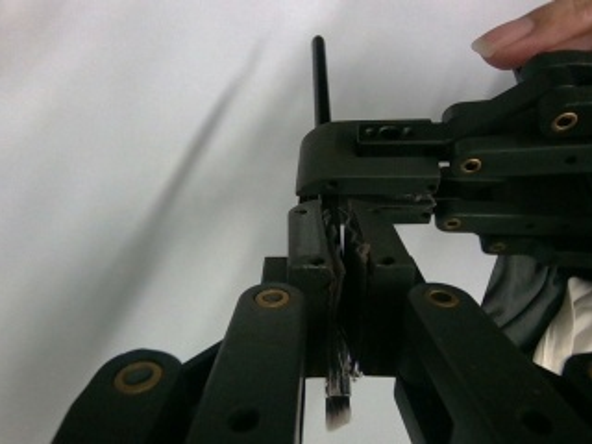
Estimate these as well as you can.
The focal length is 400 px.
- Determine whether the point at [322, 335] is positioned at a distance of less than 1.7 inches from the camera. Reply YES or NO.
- NO
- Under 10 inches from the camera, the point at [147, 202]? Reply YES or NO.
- YES
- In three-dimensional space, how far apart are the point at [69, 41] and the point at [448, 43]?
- About 9.5 inches, straight-line.
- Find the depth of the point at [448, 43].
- 11.1 inches, roughly.
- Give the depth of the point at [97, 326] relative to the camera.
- The camera is 7.6 inches from the point at [97, 326].
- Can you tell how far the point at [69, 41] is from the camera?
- Roughly 8.1 inches.
